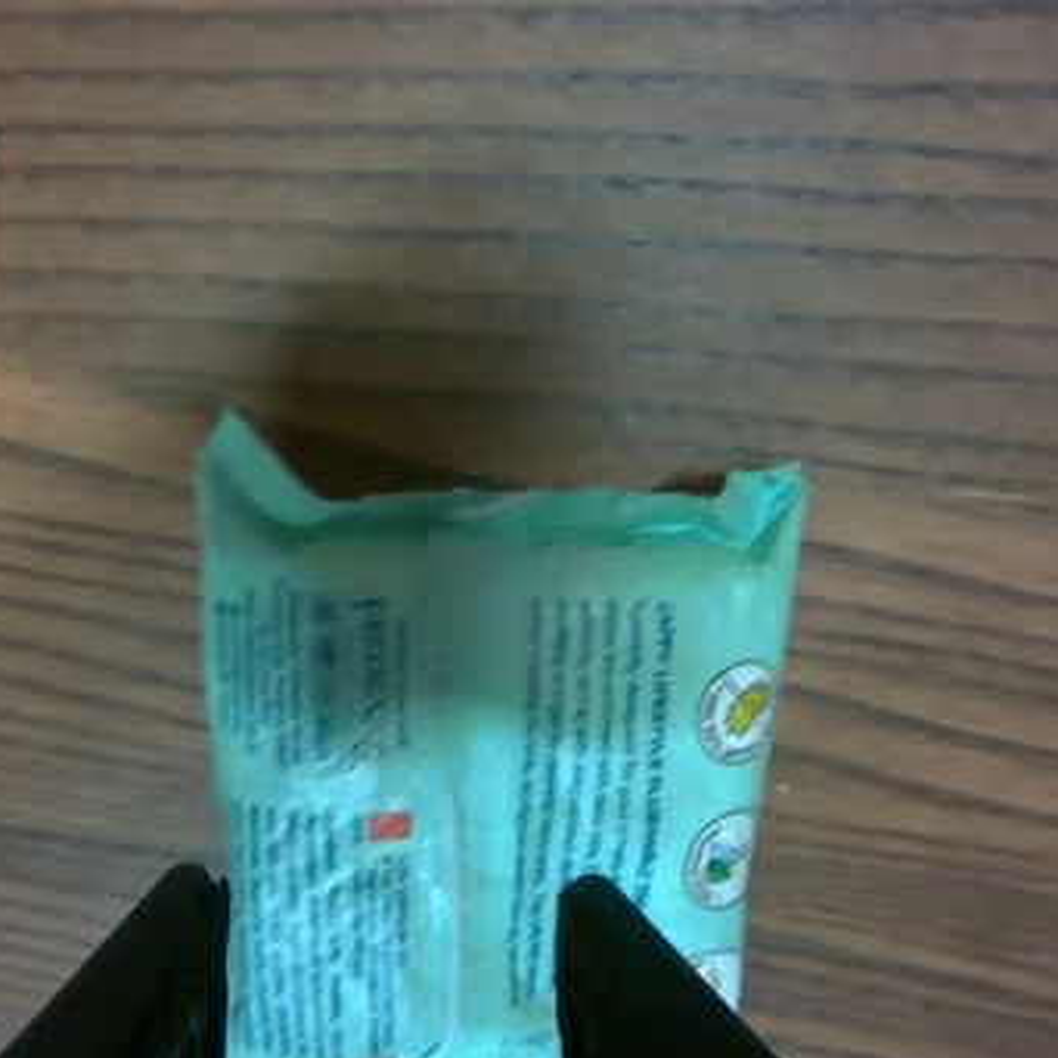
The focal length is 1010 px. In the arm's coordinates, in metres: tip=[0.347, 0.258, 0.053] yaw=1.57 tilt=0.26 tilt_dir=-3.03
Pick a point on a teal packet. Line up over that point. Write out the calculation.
Teal packet: pixel (501, 653)
Going straight down, the gripper lands at: (426, 796)
Gap right in the picture ≈ 0.009 m
Gap up in the picture ≈ 0.019 m
Picture right, in the arm's axes = (cos(yaw), sin(yaw)) = (cos(1.57), sin(1.57)) = (0.001, 1.000)
Picture up, in the arm's axes = (-sin(yaw), cos(yaw)) = (-1.000, 0.001)
Move = gap right × picture right + gap up × picture up = 0.009 × (0.001, 1.000) + 0.019 × (-1.000, 0.001) = (-0.019, 0.009) m
Goal = tip + move = (0.347, 0.258) + (-0.019, 0.009) = (0.328, 0.267) m
Length of the move = √((-0.019)² + 0.009²) = 0.021 m
Lined up before moving (within 0.02 m)? 0.021 ≥ 0.02, so no
